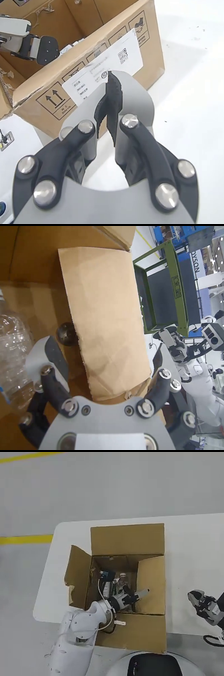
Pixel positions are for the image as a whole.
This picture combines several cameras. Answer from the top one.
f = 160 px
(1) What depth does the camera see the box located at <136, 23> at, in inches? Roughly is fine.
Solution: About 8 in
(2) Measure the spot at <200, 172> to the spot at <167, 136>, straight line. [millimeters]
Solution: About 64 mm
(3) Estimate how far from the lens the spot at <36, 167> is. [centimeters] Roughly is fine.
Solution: About 7 cm
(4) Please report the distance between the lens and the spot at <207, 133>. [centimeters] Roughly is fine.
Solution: About 25 cm
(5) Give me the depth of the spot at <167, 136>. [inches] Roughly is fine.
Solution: About 10 in
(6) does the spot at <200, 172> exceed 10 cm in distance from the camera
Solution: Yes
